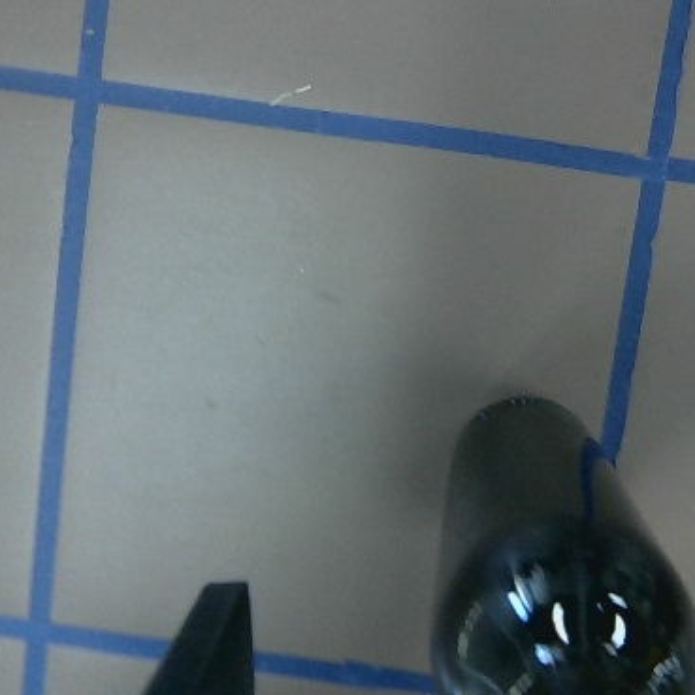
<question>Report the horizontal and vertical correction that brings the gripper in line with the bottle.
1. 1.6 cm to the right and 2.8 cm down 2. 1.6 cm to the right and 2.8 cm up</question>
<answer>1</answer>
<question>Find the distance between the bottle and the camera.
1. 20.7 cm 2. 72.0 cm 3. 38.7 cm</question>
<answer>1</answer>
